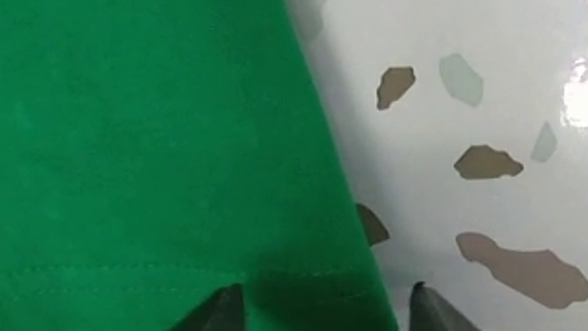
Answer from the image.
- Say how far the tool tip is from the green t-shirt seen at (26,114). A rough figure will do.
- 3 inches
